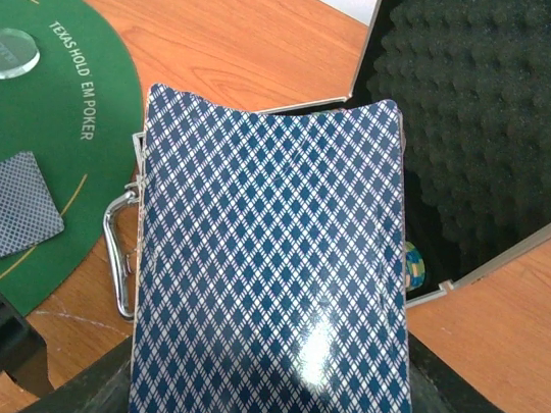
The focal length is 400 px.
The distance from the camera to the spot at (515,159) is 8.8 in.
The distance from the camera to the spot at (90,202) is 13.3 in.
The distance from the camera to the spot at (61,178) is 13.6 in.
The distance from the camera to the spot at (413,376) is 2.7 in.
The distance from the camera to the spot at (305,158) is 3.4 in.
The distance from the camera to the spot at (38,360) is 8.2 in.
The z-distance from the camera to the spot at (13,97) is 14.8 in.
